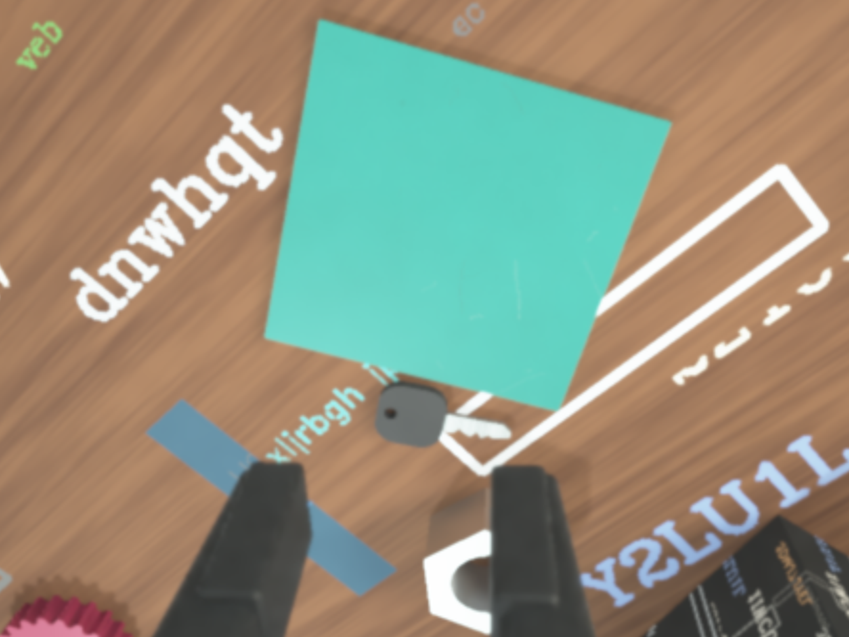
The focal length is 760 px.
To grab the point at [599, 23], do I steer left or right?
Right for the point at [599, 23].

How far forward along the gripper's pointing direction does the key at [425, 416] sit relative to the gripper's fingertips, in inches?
It's 4.6 in.

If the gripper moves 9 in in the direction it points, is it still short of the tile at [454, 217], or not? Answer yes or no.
No.

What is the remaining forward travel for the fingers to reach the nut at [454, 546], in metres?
0.097 m.

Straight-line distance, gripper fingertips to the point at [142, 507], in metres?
My estimate: 0.193 m.

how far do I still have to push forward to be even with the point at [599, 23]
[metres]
0.122 m or so.

